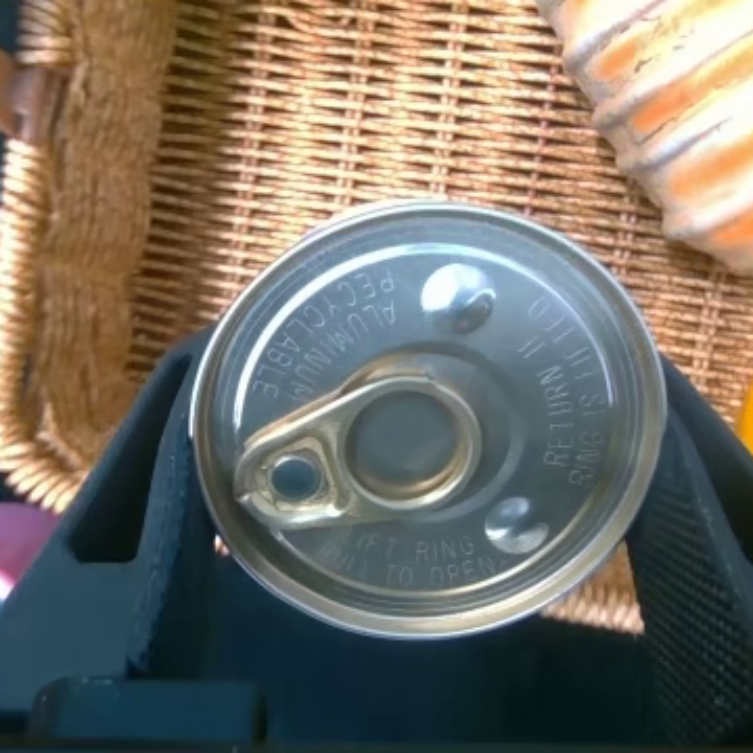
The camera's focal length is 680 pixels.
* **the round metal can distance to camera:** 3.9 inches
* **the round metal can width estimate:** 2.7 inches
